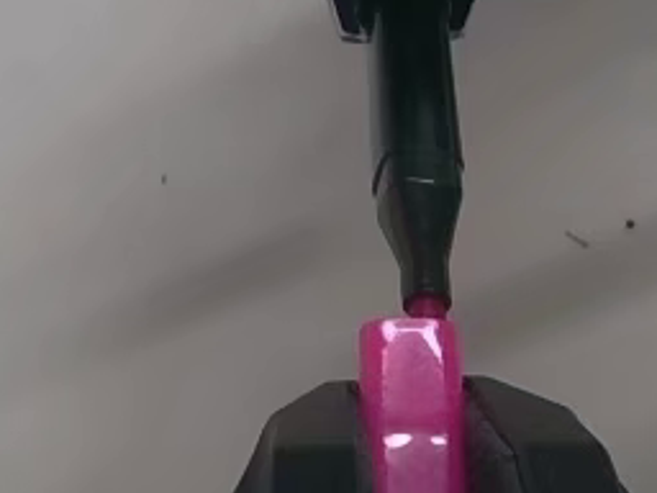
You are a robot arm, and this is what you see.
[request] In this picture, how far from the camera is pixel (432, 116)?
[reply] 4 inches.
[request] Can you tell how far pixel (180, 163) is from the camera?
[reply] 10 inches.
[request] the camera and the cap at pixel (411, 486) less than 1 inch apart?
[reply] No.
